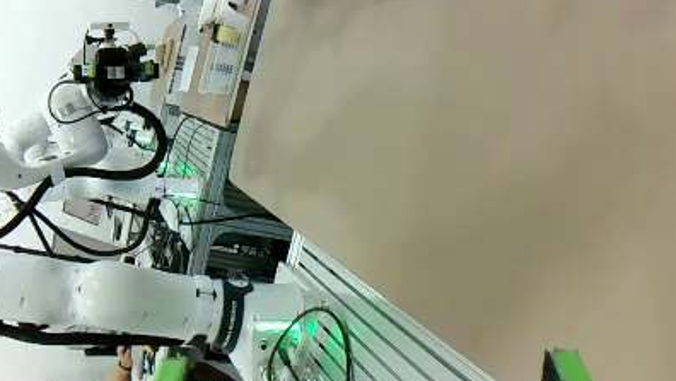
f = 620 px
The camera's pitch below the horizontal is 24°.
